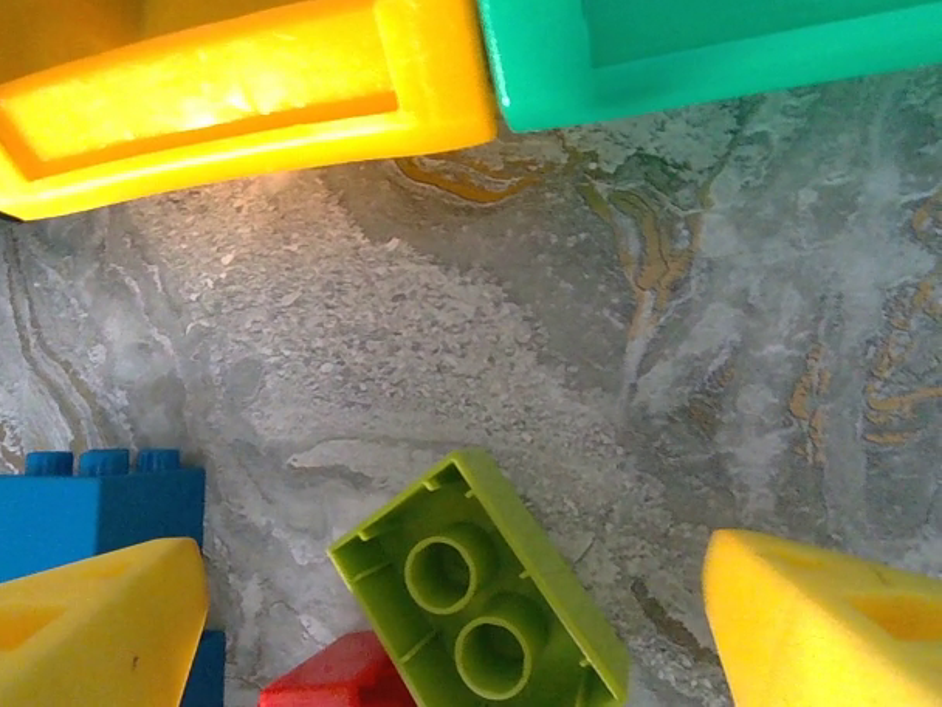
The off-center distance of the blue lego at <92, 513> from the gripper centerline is 7.3 cm left.
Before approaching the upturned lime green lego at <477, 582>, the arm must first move 0.4 cm right and 1.2 cm down.
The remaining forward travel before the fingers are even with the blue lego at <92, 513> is 2.5 cm.
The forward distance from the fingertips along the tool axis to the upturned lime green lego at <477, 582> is 0.7 cm.
